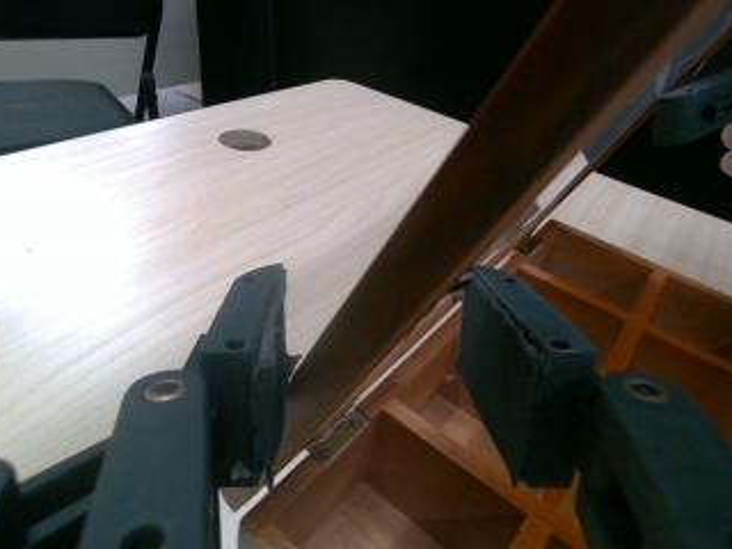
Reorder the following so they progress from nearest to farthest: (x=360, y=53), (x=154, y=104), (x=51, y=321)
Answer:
(x=51, y=321) → (x=154, y=104) → (x=360, y=53)

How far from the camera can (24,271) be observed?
0.273 meters

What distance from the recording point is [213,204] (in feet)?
1.197

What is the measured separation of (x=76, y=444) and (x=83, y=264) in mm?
128

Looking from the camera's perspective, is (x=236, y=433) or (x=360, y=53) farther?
(x=360, y=53)

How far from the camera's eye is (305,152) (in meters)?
0.465

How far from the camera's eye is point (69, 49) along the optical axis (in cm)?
143.7

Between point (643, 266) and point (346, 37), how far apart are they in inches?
45.81

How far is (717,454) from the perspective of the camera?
0.057 meters

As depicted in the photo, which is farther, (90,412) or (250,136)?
(250,136)

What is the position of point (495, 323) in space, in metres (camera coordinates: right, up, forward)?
(0.022, -0.008, 0.087)

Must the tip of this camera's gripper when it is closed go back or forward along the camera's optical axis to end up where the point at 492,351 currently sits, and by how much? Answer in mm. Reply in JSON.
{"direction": "back", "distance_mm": 27}

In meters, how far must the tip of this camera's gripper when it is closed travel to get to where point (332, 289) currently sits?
0.198

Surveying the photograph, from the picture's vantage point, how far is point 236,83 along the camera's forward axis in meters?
1.448

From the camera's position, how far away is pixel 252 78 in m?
1.484

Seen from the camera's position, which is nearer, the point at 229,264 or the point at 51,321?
the point at 51,321

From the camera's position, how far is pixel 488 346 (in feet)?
0.292

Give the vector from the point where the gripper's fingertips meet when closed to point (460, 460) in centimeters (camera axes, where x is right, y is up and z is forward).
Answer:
(3.2, -5.5, 5.6)

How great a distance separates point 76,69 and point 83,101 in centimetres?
61.4

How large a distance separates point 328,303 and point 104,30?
82.8cm

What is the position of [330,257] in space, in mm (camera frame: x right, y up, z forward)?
(-25, 12, 338)

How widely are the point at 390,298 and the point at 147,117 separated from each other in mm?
1117

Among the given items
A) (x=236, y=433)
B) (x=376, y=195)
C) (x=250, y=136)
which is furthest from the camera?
(x=250, y=136)

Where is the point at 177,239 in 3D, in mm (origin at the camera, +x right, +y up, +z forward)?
(-127, 24, 323)

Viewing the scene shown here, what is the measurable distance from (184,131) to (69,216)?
170 mm

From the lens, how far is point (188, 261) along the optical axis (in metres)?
0.306

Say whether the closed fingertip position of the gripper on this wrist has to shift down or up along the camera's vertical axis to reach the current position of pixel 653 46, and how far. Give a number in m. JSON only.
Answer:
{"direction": "up", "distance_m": 0.031}
